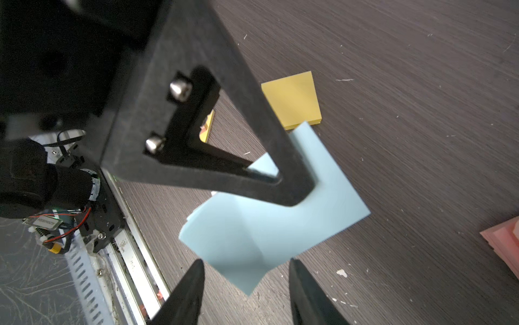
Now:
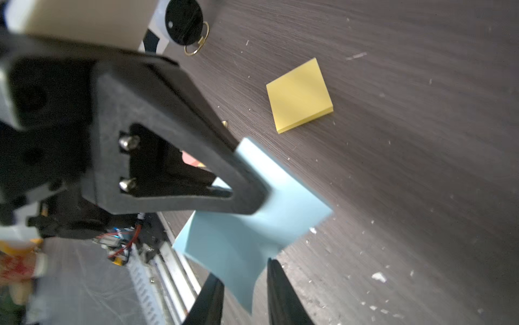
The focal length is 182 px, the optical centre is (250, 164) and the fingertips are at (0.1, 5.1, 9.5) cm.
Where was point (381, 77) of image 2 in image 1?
[362, 103]
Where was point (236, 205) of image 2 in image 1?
[279, 193]
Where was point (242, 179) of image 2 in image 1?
[296, 164]
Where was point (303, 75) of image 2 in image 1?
[298, 83]
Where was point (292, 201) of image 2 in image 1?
[334, 198]
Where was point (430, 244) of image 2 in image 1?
[383, 247]
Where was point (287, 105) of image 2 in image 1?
[284, 107]
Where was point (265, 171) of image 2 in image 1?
[317, 161]
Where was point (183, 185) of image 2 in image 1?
[214, 162]
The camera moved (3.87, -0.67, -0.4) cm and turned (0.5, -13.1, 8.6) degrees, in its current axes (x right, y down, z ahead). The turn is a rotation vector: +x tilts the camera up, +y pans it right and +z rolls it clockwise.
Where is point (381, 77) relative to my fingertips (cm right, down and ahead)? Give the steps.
Match in image 1: (362, 103)
Lens distortion: small
Corrected for the turn = (362, 103) rotated by (-0.5, 13.1, -8.6) degrees = (416, 71)
Shift in x = 416 - 381 = 35 px
Pixels from centre = 416 - 250 = 166 px
Depth = (focal length * move right - pixels from centre * move ahead) / shift = (182 * 3.87 - 166 * (-0.4)) / 35 = (704.34 - (-66.4)) / 35 = 770.74 / 35 = 22.0 cm
Right of the camera ~ 15.9 cm
Down from the camera ~ -9.9 cm
From the fingertips = (right, down, depth) - fingertips = (15.9, -9.9, 22.0) - (0.1, 5.1, 9.5) = (15.8, -15.0, 12.5) cm
Would closing now pinch that exact spot? no
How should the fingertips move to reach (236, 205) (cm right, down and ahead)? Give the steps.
Match in image 1: (279, 193)
Lens distortion: small
Corrected for the turn = (279, 193) rotated by (-0.5, 13.1, -8.6) degrees = (329, 188)
Shift in x = 329 - 236 = 93 px
Pixels from centre = 329 - 250 = 79 px
Depth = (focal length * move right - pixels from centre * move ahead) / shift = (182 * 3.87 - 79 * (-0.4)) / 93 = (704.34 - (-31.6)) / 93 = 735.94 / 93 = 7.9 cm
Right of the camera = (x - centre x) * depth / focal length = (236 - 250) * 7.9 / 182 = -0.6 cm
Down from the camera = (y - centre y) * depth / focal length = (205 - 164) * 7.9 / 182 = 1.8 cm
From the fingertips = (right, down, depth) - fingertips = (-0.6, 1.8, 7.9) - (0.1, 5.1, 9.5) = (-0.7, -3.3, -1.6) cm
Would closing now pinch that exact spot? no
